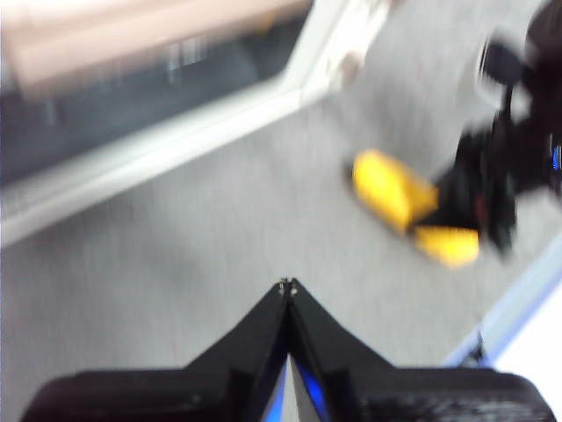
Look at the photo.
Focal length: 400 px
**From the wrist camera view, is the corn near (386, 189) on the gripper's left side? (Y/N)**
N

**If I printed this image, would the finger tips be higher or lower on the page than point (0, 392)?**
The finger tips are higher in the image.

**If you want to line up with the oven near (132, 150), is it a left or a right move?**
Left, as far as I can tell.

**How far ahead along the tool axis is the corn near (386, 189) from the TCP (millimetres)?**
Approximately 253 mm.

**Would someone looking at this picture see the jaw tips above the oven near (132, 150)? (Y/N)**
N.

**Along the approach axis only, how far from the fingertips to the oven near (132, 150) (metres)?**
Around 0.171 m forward.

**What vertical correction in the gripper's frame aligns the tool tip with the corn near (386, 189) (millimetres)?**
Move 41 mm down.

